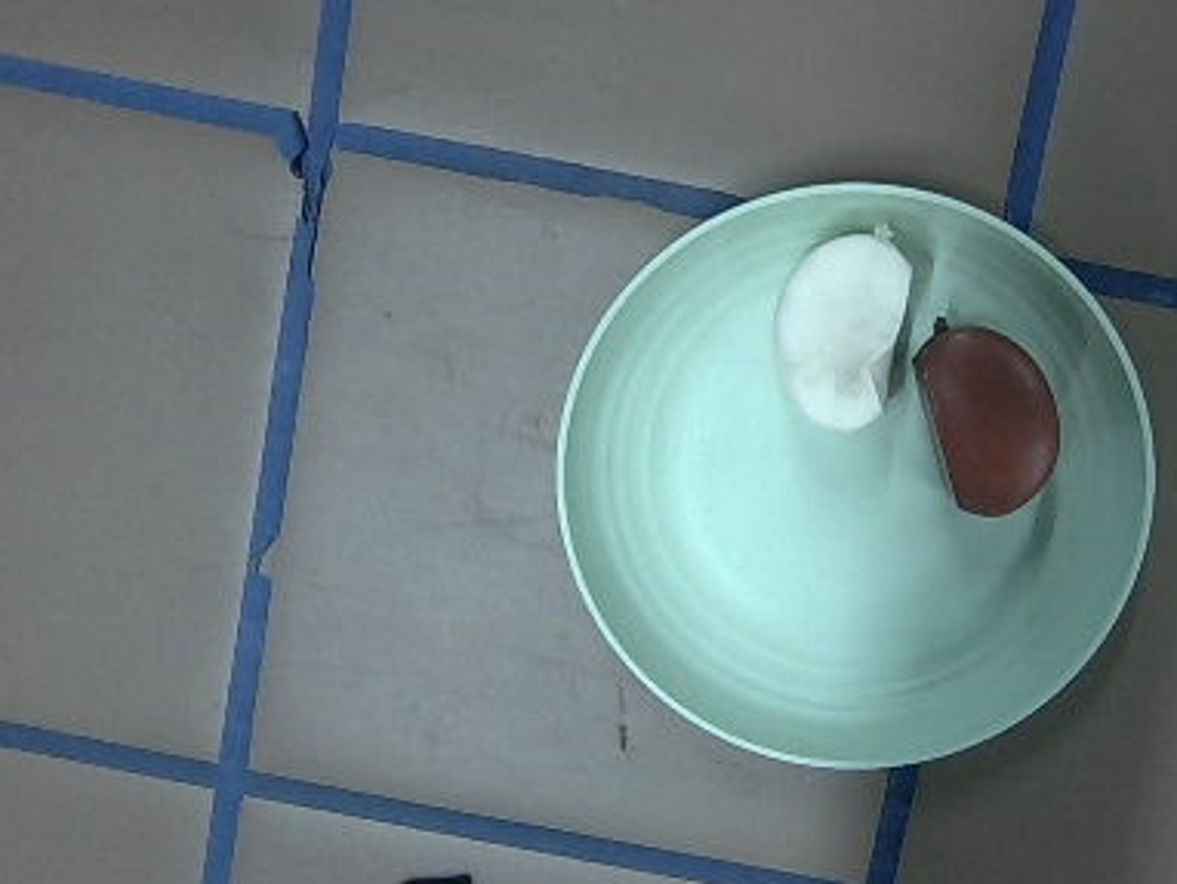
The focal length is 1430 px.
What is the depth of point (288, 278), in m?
0.500
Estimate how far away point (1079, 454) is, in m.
0.492
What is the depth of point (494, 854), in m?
0.530
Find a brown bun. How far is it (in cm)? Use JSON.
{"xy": [993, 423], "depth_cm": 45.9}
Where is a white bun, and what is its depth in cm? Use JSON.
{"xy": [845, 331], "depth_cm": 45.8}
